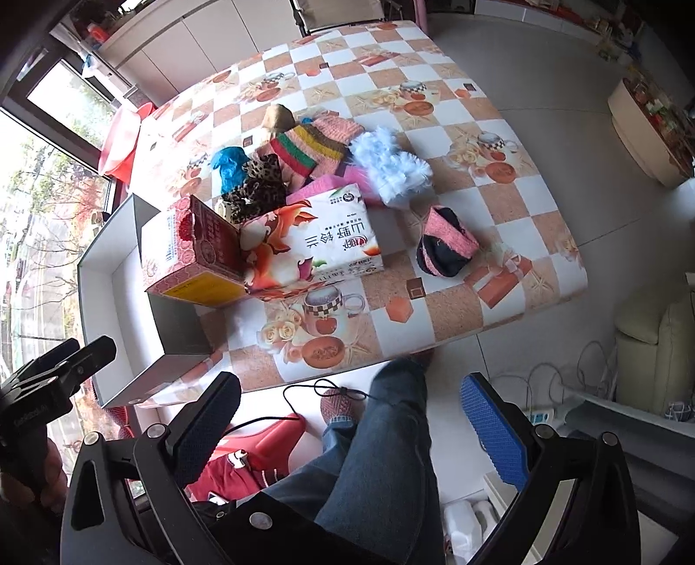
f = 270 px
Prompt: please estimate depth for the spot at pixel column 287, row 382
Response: 334 millimeters.

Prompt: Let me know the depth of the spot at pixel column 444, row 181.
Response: 338 millimeters.

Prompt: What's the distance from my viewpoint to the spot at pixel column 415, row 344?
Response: 310 millimeters.

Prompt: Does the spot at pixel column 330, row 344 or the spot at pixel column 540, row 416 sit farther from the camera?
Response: The spot at pixel column 540, row 416.

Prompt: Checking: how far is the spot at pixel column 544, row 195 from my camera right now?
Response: 312 millimeters.

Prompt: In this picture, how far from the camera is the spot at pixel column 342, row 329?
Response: 319 millimeters.

